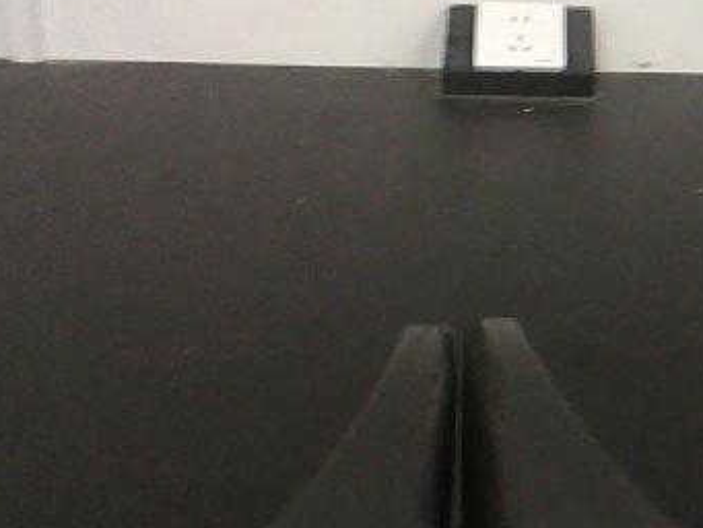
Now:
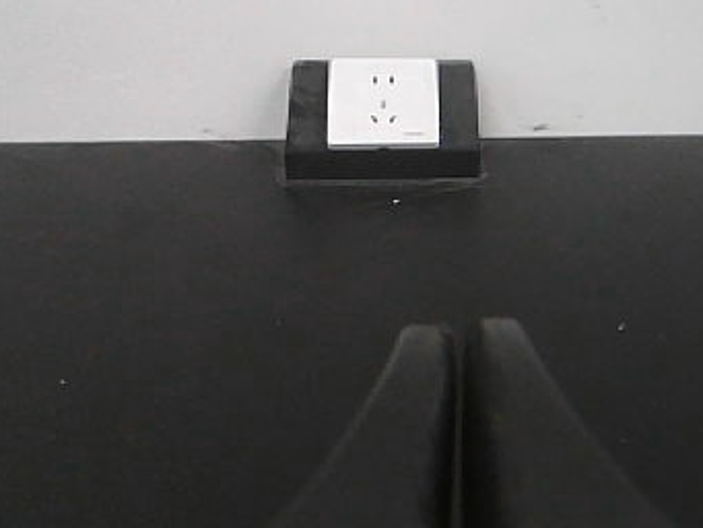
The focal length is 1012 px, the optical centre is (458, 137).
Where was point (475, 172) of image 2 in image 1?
[590, 93]
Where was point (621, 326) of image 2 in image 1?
[702, 191]
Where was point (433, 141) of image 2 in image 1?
[559, 66]
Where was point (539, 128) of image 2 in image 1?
[644, 65]
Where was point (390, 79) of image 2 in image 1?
[526, 19]
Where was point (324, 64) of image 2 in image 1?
[474, 7]
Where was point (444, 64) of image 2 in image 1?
[570, 9]
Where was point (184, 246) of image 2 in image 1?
[370, 130]
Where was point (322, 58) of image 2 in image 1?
[472, 2]
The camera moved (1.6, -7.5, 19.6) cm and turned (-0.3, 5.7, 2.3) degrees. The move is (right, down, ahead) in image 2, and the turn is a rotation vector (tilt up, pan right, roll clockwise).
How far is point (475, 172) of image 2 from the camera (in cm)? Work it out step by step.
Match in image 1: (590, 93)
Lens distortion: small
Corrected for the turn = (590, 93) rotated by (0.3, -5.7, -2.3) degrees = (487, 85)
Disparity in y = 85 - 172 = -87 px
Pixels from centre = 85 - 137 = -52 px
Depth = (focal length · move down - pixels from centre · move ahead) / disparity = (1012 · (-7.5) - (-52) · 19.6) / (-87) = (-7590 - (-1019.2)) / (-87) = -6570.8 / (-87) = 75.5 cm
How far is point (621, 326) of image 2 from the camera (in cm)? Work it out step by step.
Match in image 1: (702, 191)
Lens distortion: small
Corrected for the turn = (702, 191) rotated by (0.3, -5.7, -2.3) degrees = (599, 177)
Disparity in y = 177 - 326 = -149 px
Pixels from centre = 177 - 137 = 40 px
Depth = (focal length · move down - pixels from centre · move ahead) / disparity = (1012 · (-7.5) - 40 · 19.6) / (-149) = (-7590 - 784) / (-149) = -8374 / (-149) = 56.2 cm
